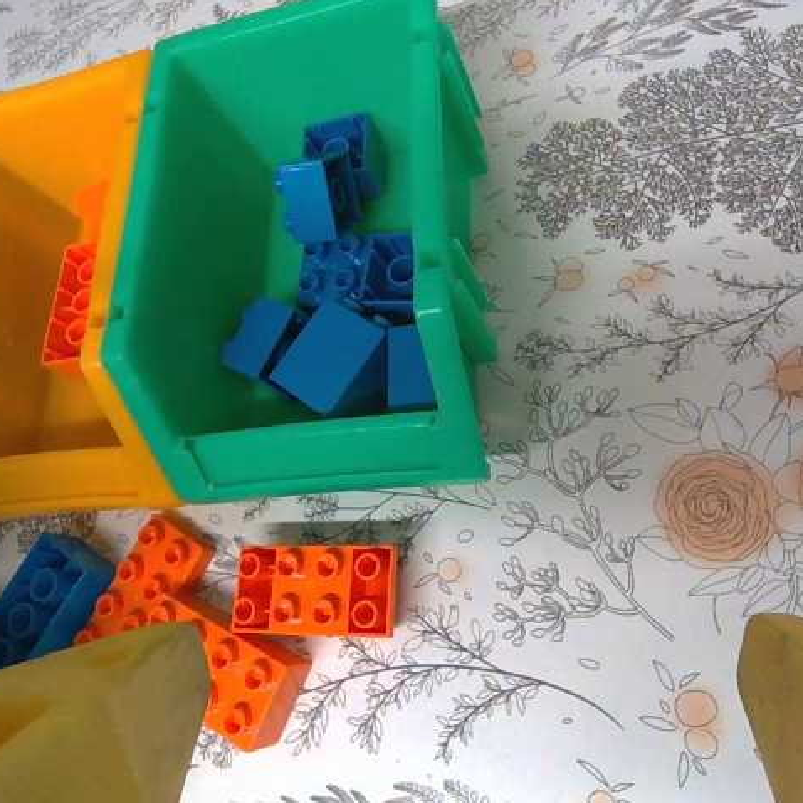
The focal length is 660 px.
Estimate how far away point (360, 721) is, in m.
0.236
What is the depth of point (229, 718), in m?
0.229
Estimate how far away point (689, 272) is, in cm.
25.3
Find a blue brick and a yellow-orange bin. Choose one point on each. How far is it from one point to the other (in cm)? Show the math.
Blue brick: at (331, 367), depth ~ 24.5 cm
Yellow-orange bin: at (26, 437), depth ~ 30.9 cm
Offset in the image plane ~ 16.2 cm
Depth offset = 30.9 - 24.5 = 6.4 cm
Distance = sqrt(offset in the image plane**2 + depth offset**2) = sqrt(16.2**2 + 6.4**2) = 17.4 cm
